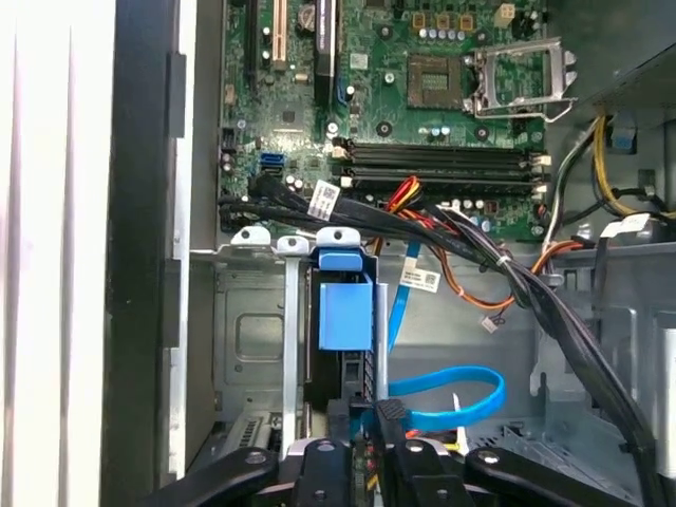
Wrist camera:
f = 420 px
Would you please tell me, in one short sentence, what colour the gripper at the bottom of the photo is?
The gripper is black.
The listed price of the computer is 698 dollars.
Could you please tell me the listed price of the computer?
698 dollars
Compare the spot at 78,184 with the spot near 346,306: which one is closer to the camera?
The spot near 346,306.
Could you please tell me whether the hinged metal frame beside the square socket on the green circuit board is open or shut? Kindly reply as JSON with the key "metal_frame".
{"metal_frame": "open"}
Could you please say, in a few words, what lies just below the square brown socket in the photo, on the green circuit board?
Long black memory slots
